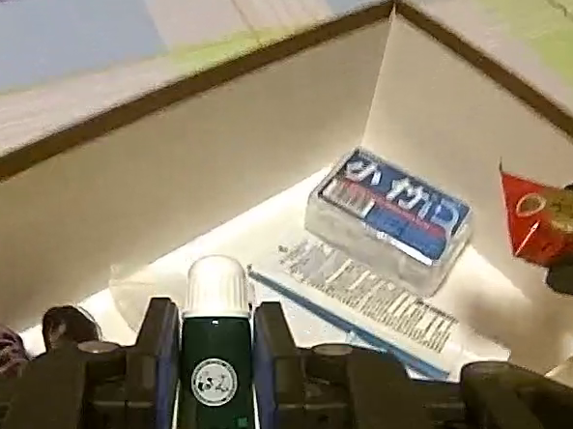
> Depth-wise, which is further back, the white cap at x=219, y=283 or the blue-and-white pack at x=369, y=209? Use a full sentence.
Of the white cap at x=219, y=283 and the blue-and-white pack at x=369, y=209, the one sitting further away is the blue-and-white pack.
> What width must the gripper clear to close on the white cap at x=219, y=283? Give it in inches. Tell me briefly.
The white cap at x=219, y=283 measures 0.5 inches across.
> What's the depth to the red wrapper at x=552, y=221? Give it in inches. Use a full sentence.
The red wrapper at x=552, y=221 is at a depth of 9.9 inches.
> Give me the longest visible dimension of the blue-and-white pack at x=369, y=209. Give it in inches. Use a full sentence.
Taking its longest dimension, the blue-and-white pack at x=369, y=209 measures about 3.3 inches.
